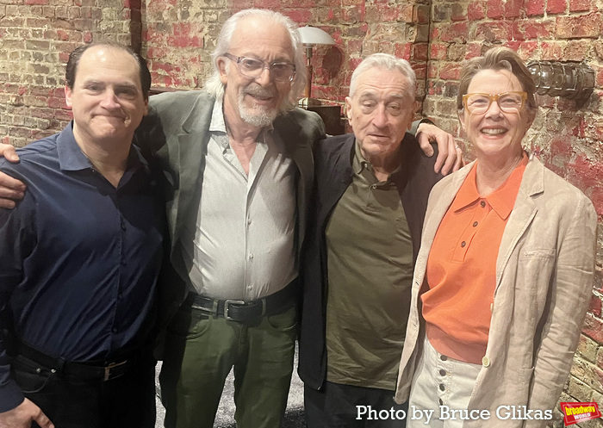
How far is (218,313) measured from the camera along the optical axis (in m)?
1.84

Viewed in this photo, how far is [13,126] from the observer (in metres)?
5.07

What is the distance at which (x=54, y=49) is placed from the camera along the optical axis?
4.86 m

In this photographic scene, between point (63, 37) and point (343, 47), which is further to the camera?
point (63, 37)

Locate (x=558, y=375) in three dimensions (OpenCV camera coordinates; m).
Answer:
(0.63, 0.39, 1.33)

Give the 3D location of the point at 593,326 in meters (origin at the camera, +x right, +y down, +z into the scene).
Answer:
(1.18, 0.46, 2.21)

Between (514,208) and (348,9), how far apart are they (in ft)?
9.70

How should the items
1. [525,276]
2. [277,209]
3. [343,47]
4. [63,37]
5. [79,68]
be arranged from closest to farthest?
[525,276], [79,68], [277,209], [343,47], [63,37]

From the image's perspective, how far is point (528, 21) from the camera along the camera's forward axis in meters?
2.60

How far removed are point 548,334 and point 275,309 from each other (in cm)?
90

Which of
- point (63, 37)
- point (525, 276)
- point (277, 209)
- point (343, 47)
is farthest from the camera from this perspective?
point (63, 37)

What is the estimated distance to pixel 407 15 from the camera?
3379 mm

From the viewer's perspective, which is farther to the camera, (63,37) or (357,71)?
(63,37)

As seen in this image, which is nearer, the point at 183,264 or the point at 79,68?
the point at 79,68

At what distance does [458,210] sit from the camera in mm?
1445

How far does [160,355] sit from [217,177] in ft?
2.19

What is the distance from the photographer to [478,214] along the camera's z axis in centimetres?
139

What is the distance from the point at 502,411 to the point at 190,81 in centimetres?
417

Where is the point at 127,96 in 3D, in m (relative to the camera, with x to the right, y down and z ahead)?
(-0.50, -0.33, 1.55)

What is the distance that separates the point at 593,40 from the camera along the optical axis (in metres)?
2.19

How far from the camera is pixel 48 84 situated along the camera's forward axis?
4.92 metres

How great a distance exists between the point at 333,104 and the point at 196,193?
248 centimetres

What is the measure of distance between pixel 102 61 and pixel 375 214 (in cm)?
92
